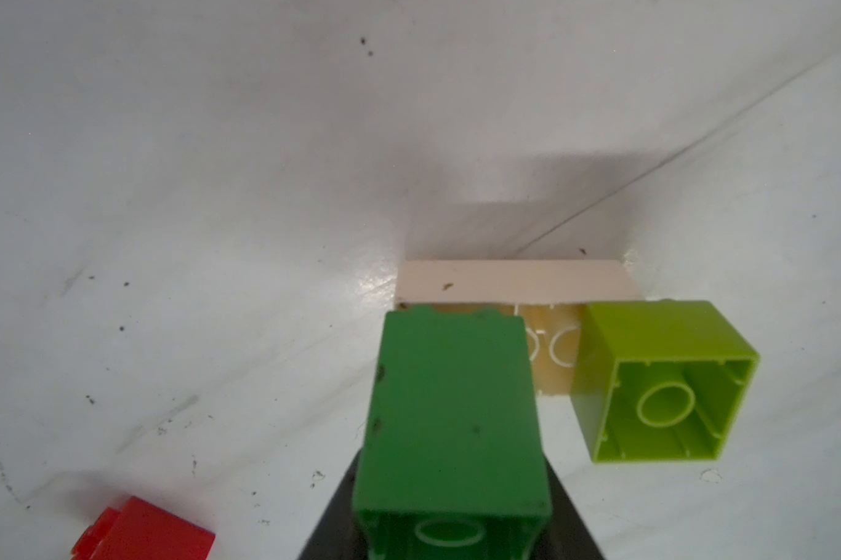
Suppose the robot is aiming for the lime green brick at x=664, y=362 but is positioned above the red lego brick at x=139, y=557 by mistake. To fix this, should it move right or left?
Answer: right
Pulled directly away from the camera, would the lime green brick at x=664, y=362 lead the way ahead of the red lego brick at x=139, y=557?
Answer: no
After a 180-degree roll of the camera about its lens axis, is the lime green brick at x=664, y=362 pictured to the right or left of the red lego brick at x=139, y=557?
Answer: left
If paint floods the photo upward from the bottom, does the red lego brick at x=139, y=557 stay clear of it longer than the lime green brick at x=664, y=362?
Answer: no
